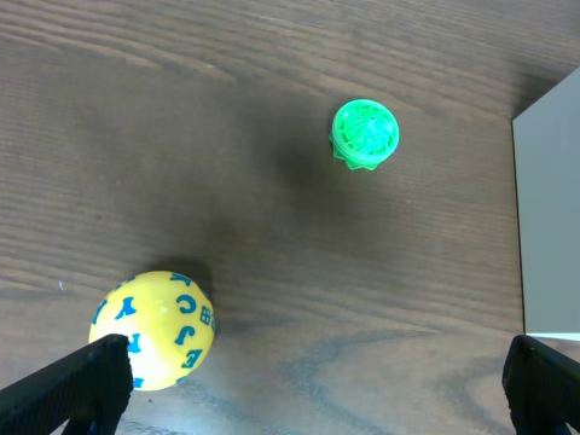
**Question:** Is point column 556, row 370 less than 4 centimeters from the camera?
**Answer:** No.

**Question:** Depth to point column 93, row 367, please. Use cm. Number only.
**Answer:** 8.4

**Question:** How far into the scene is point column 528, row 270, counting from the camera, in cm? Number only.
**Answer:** 29.3

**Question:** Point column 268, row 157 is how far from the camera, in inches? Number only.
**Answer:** 12.0

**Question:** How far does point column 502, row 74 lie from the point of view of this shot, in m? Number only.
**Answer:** 0.353

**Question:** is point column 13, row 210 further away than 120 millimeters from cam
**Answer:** Yes.

